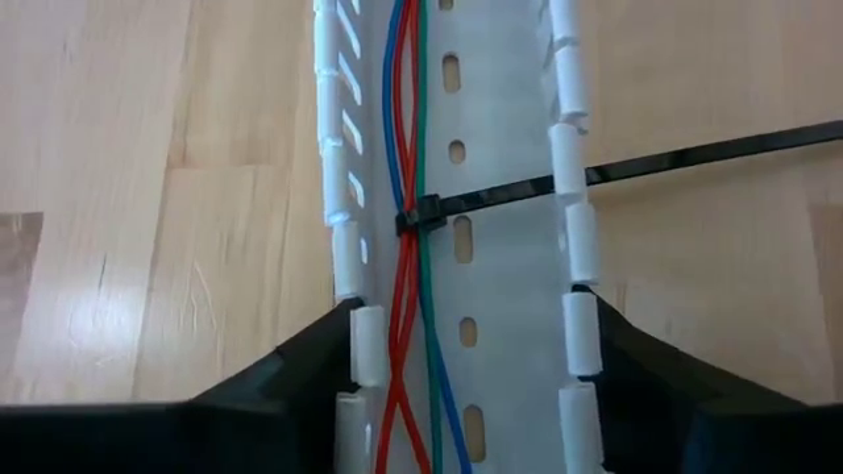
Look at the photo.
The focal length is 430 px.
In the gripper's forward direction, the gap from the tips to the white slotted channel at (507, 303) measures 0.009 m.
The lateral offset of the white slotted channel at (507, 303) from the gripper fingertips is 0.013 m right.
